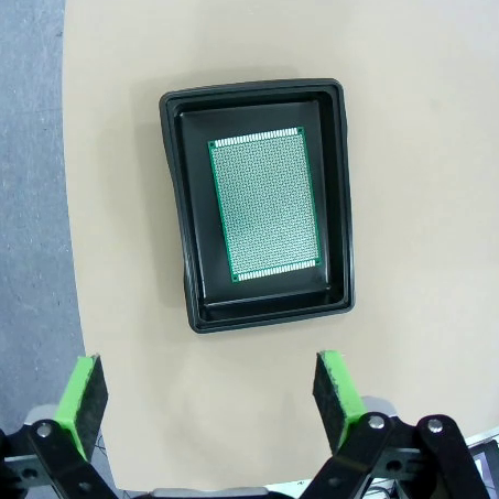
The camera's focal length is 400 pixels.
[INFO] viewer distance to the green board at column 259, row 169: 319 millimeters
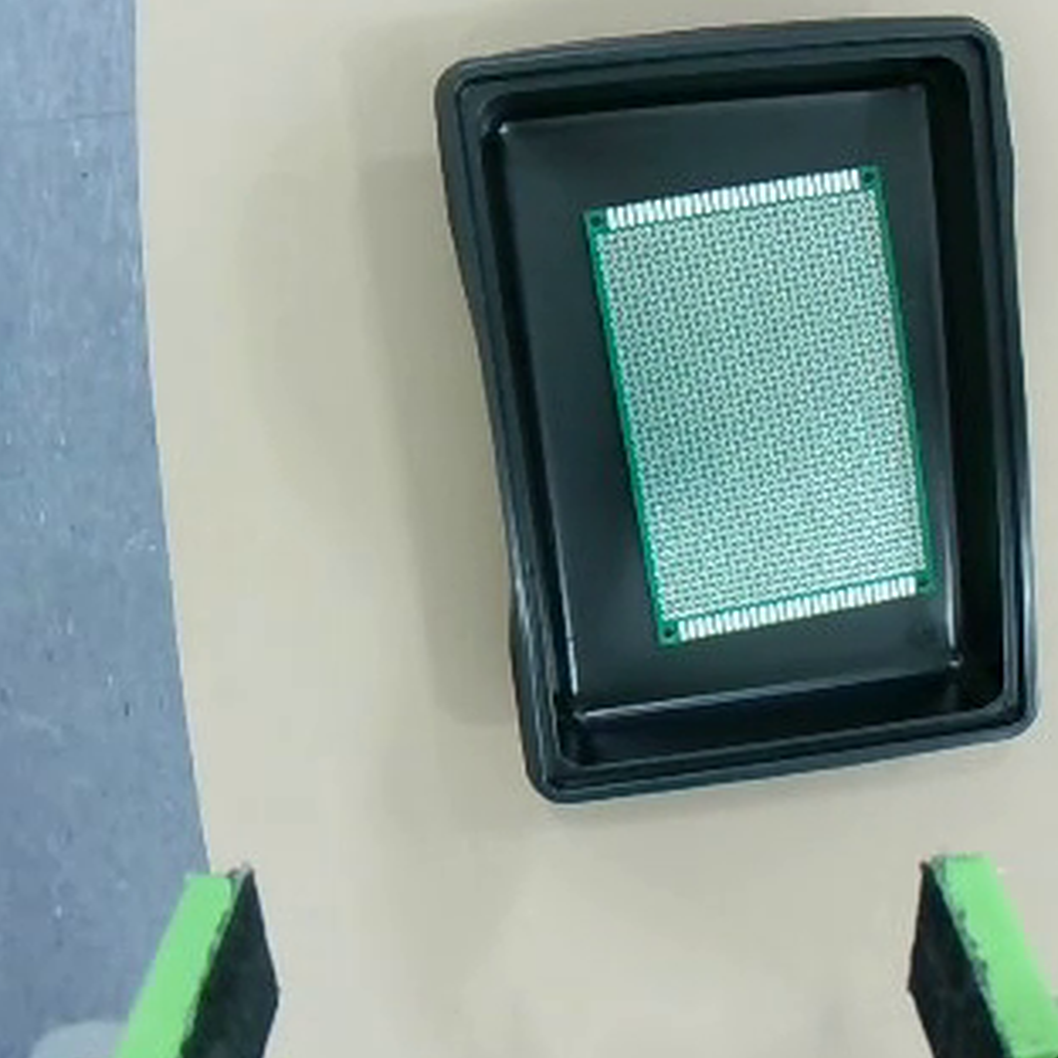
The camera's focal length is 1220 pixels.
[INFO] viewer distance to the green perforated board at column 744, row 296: 318 millimeters
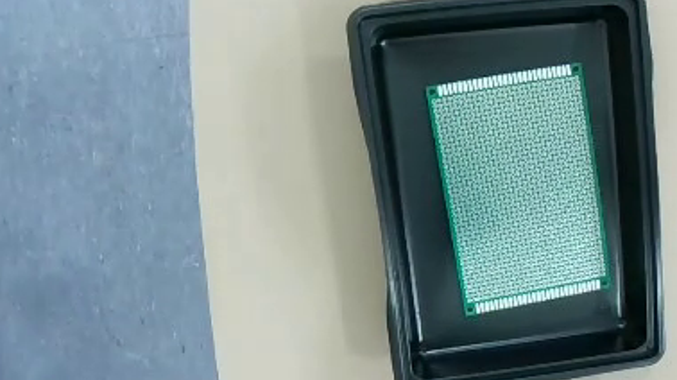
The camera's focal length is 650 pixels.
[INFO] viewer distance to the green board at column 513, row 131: 319 millimeters
